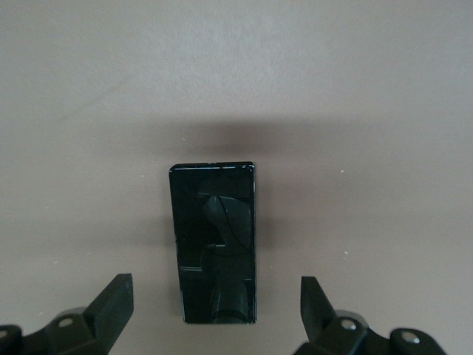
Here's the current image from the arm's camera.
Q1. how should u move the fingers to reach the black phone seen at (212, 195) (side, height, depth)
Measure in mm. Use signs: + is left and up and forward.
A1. [10, 37, 80]

